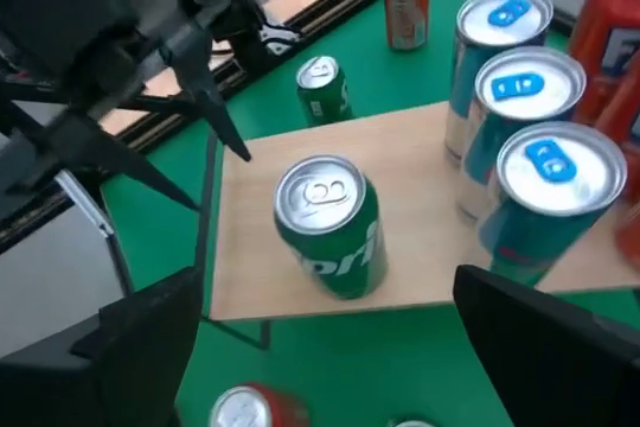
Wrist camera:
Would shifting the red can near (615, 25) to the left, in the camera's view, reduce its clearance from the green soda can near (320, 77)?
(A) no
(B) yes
B
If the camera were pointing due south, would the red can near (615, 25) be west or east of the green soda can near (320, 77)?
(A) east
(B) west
B
